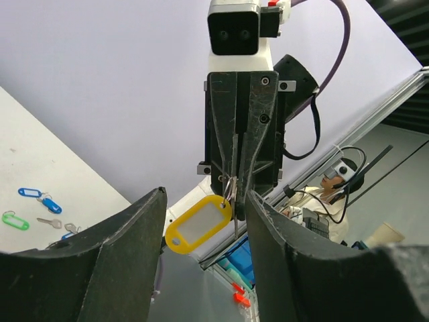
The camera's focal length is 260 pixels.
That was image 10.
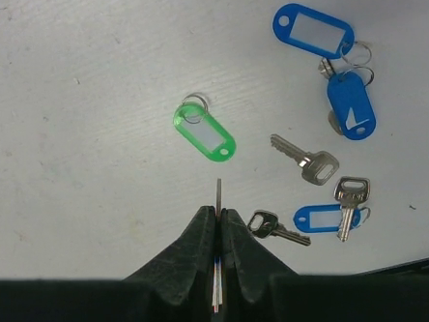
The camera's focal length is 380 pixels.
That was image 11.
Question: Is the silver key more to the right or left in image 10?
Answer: left

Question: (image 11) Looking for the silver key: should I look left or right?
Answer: right

